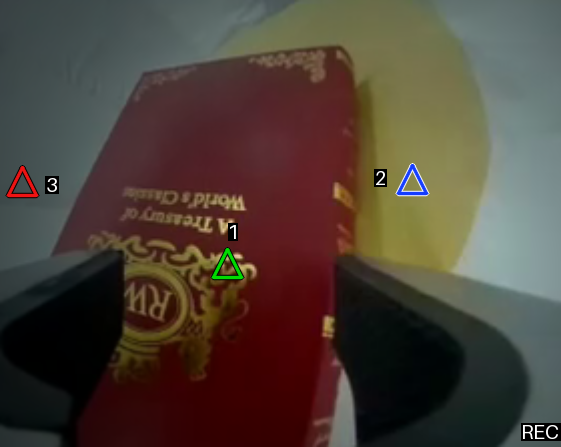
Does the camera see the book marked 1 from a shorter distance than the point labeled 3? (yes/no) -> yes
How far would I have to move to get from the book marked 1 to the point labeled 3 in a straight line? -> 31.4 centimetres
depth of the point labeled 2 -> 18.2 centimetres
